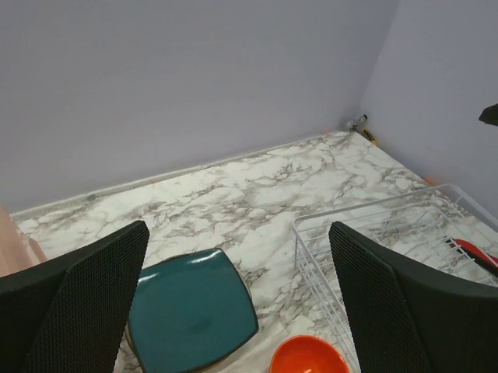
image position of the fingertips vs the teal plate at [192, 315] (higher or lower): higher
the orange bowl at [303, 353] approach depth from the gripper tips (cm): 1.9
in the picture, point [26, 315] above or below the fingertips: below
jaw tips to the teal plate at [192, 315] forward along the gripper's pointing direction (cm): 7.2
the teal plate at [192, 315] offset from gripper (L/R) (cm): 8.5 to the left
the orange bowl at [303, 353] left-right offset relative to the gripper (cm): 8.4 to the right
